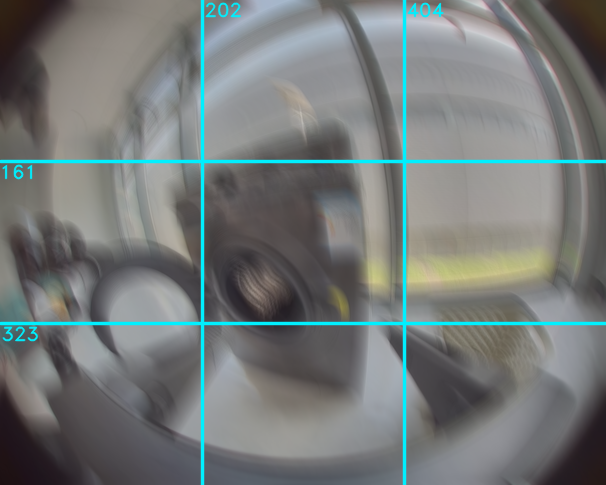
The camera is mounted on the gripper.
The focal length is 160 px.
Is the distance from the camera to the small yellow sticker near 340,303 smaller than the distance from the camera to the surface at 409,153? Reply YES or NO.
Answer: YES.
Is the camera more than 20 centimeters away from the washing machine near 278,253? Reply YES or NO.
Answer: YES.
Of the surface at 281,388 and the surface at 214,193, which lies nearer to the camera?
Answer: The surface at 214,193.
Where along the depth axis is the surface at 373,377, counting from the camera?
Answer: About 53.2 centimeters.
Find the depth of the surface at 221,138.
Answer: About 108.1 centimeters.
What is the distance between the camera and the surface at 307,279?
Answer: About 37.5 centimeters.
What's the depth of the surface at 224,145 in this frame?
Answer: About 108.6 centimeters.
